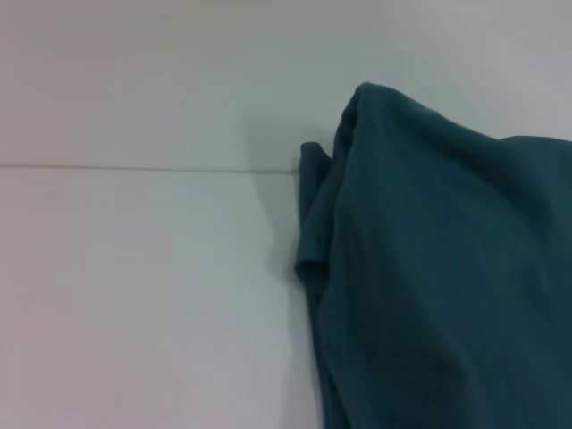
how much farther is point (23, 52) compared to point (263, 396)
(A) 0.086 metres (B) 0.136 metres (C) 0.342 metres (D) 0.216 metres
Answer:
(B) 0.136 metres
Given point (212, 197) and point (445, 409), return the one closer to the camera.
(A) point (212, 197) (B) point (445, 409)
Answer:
(B) point (445, 409)
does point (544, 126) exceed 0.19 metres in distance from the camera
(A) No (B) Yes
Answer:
(B) Yes
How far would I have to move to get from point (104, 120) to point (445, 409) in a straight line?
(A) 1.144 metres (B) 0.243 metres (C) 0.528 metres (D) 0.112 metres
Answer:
(B) 0.243 metres
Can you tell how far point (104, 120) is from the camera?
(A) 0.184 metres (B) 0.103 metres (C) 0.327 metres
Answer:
(C) 0.327 metres
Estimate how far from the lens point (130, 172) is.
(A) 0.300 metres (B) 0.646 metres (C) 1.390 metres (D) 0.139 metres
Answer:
(A) 0.300 metres
